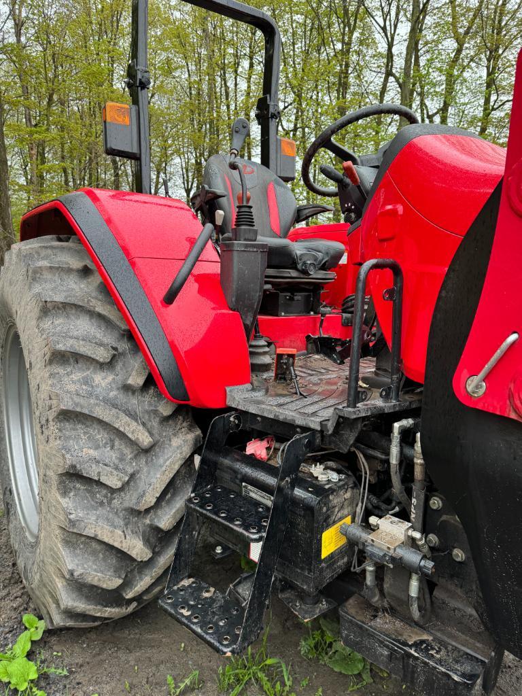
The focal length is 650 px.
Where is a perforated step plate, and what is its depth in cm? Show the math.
Location: (205, 613)
Edge pixels: (171, 587), (238, 639)
Apparent span = √((238 - 171)² + (639 - 587)²) = 85 px
True span ≈ 22.9 cm
Distance from the camera = focal length · true span / apparent span = 650 · 22.9 / 85 = 175.1 cm
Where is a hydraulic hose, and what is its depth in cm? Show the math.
Location: (397, 459)
Edge pixels: (399, 421), (405, 509)
Apparent span = √((405 - 399)² + (509 - 421)²) = 88 px
True span ≈ 23.5 cm
Distance from the camera = focal length · true span / apparent span = 650 · 23.5 / 88 = 173.6 cm
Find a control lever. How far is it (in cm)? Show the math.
Location: (238, 136)
Edge pixels: (231, 162), (242, 118)
Apparent span = √((242 - 231)² + (162 - 118)²) = 45 px
True span ≈ 18.5 cm
Distance from the camera = focal length · true span / apparent span = 650 · 18.5 / 45 = 267.2 cm
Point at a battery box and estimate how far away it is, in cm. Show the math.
Location: (306, 518)
Edge pixels: (221, 451), (347, 567)
Apparent span = √((347 - 221)² + (567 - 451)²) = 171 px
True span ≈ 47.1 cm
Distance from the camera = focal length · true span / apparent span = 650 · 47.1 / 171 = 179.0 cm
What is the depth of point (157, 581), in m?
2.023
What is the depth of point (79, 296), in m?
2.071
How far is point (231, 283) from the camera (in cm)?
203.7
